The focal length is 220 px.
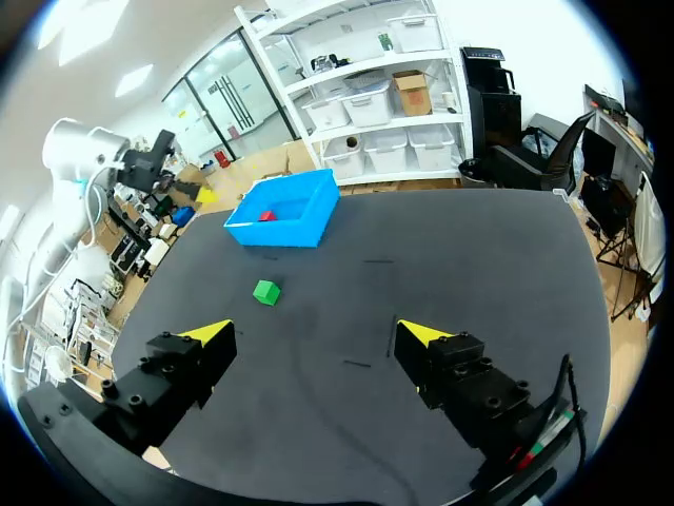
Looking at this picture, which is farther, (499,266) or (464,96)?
(464,96)

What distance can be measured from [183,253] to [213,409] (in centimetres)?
53.2

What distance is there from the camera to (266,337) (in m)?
0.32

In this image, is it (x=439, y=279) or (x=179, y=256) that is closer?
(x=439, y=279)

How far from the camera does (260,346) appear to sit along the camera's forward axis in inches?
12.39

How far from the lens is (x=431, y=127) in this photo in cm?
129.9

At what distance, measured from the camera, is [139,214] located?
2.75 metres

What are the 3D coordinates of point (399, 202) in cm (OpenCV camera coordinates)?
(14.7, -8.5, 41.5)

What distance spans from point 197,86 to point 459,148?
14.027ft

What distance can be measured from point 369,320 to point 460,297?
0.420 feet

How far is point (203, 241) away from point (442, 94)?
1523mm

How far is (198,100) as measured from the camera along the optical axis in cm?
301.8

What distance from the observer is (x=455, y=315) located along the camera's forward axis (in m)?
0.24

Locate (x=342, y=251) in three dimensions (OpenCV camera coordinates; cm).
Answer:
(3.1, 0.9, 38.6)

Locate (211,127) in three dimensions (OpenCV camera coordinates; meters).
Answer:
(-2.207, -2.323, 3.479)

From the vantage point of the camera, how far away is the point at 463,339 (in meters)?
0.07

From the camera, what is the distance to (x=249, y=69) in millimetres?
2545

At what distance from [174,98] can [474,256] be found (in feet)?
17.13

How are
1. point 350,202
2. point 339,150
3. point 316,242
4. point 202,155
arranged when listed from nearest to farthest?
1. point 316,242
2. point 350,202
3. point 339,150
4. point 202,155

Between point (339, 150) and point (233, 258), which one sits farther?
point (339, 150)

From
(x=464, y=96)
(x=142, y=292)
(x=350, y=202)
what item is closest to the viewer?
(x=350, y=202)

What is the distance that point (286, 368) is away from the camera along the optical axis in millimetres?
275

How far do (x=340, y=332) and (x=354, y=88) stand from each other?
153.8cm
